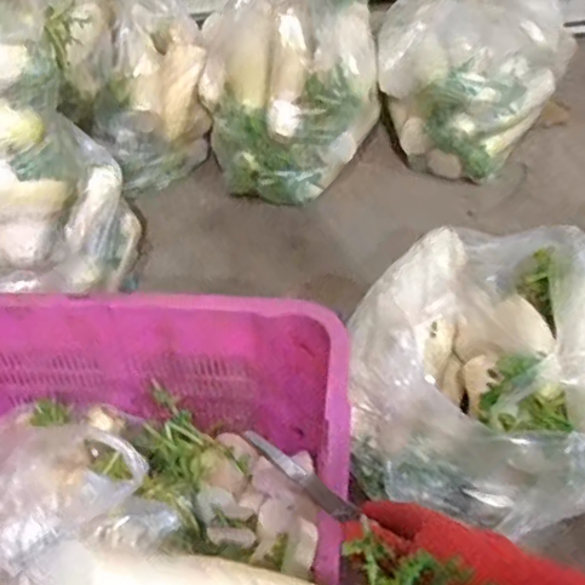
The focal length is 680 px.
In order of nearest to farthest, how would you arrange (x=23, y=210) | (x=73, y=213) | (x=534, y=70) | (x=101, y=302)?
(x=101, y=302)
(x=23, y=210)
(x=73, y=213)
(x=534, y=70)

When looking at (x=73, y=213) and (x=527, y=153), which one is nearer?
(x=73, y=213)

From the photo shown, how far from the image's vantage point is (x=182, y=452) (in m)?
0.926

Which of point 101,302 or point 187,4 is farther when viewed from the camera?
point 187,4

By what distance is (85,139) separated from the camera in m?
1.204

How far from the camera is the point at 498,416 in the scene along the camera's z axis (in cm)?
96.3

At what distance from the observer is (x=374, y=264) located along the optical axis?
135.9 centimetres

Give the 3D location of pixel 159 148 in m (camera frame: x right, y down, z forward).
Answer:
(-0.293, -0.309, 1.526)

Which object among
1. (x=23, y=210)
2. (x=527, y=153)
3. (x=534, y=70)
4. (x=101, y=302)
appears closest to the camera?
(x=101, y=302)

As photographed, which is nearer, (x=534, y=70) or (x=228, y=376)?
(x=228, y=376)

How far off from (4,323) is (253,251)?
24.93 inches

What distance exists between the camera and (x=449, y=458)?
931mm

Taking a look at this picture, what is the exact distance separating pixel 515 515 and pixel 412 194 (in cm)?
86.1

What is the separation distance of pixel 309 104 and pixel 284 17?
160 millimetres

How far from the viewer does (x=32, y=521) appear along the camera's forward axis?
0.718m

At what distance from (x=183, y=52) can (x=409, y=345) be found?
0.856 metres

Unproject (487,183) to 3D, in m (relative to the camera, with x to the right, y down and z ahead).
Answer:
(0.412, -0.225, 1.518)

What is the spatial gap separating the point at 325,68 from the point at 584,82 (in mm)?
726

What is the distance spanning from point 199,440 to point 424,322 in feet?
1.177

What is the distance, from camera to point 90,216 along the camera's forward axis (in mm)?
1163

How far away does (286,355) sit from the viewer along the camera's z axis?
0.922 meters

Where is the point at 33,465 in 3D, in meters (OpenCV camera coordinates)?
(-0.292, 0.195, 0.737)

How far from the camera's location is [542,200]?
1.511 m
